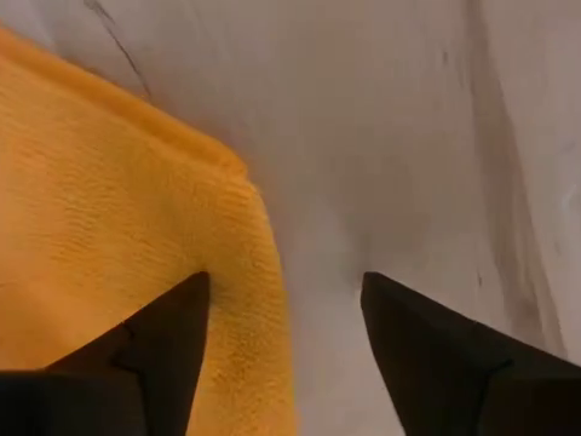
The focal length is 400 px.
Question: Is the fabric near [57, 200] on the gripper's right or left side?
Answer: Left

